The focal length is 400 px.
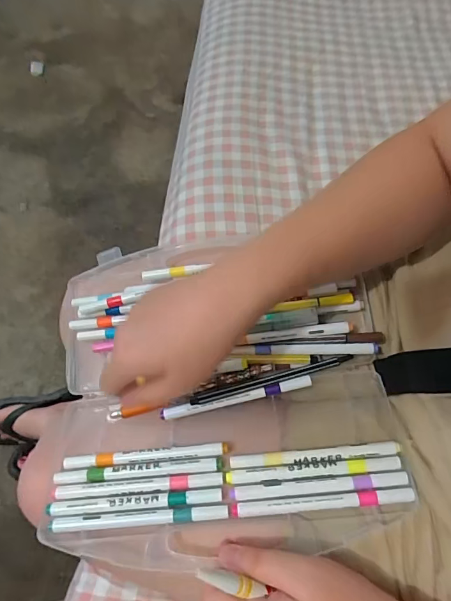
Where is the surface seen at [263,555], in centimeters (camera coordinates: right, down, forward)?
(2.6, 17.0, 26.4)

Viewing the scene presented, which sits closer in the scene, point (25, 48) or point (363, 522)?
point (363, 522)

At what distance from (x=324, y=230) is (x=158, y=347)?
0.14m

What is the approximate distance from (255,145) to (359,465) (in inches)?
18.03

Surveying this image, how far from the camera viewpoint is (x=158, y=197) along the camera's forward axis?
1.06 metres

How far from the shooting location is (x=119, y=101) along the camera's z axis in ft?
3.86

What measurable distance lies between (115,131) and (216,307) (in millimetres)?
1022

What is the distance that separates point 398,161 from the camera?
284 millimetres

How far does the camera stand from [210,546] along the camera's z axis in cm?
29.5

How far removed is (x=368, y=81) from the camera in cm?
67.5

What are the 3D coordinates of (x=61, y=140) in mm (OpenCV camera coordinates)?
(-434, -421, 1081)

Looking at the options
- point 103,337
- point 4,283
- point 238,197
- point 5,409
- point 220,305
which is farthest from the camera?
point 4,283

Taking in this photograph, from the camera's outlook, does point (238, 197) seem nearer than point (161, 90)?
Yes

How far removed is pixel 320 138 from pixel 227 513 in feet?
1.77

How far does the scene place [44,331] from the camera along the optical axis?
892 mm

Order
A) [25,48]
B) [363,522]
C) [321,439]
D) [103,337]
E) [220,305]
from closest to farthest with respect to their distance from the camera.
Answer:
[220,305]
[363,522]
[321,439]
[103,337]
[25,48]

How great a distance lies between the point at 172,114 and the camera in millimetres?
1194

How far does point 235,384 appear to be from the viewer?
1.134 feet

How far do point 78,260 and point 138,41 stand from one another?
0.78 m

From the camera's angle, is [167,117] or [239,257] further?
[167,117]

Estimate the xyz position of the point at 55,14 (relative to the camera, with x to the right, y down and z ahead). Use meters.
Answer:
(-0.531, -0.899, 1.291)

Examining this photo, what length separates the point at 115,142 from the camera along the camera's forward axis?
43.62 inches

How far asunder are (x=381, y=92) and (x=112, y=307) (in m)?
0.58
